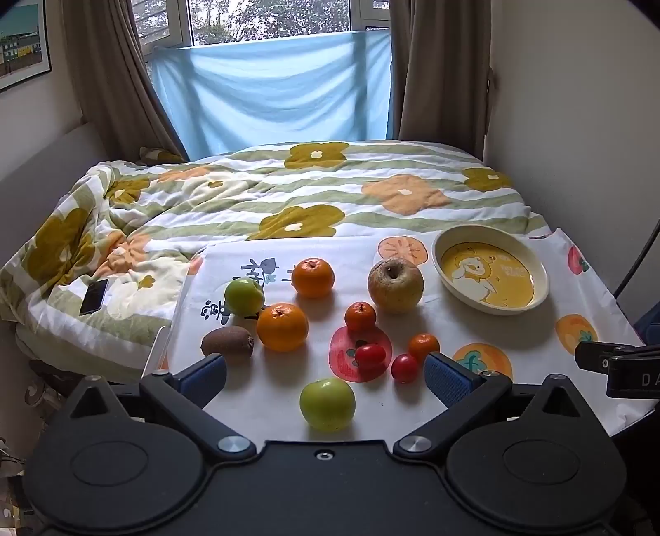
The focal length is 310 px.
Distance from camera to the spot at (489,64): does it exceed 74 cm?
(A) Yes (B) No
A

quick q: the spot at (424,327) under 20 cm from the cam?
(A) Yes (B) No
B

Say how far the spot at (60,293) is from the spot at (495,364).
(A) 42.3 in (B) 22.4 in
A

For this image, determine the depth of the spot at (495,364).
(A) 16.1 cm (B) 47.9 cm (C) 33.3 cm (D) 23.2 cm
C

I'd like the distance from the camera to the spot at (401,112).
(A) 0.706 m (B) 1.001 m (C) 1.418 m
C

